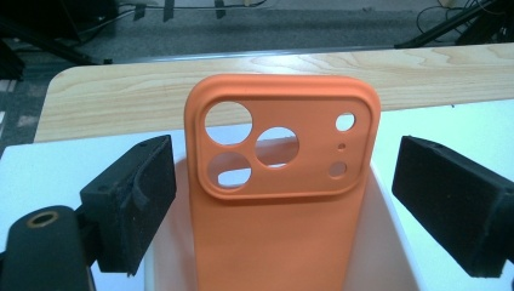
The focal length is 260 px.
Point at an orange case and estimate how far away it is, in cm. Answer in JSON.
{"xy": [275, 224], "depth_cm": 9.9}
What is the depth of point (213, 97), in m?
0.074
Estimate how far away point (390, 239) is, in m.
0.090
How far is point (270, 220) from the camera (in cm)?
9.8
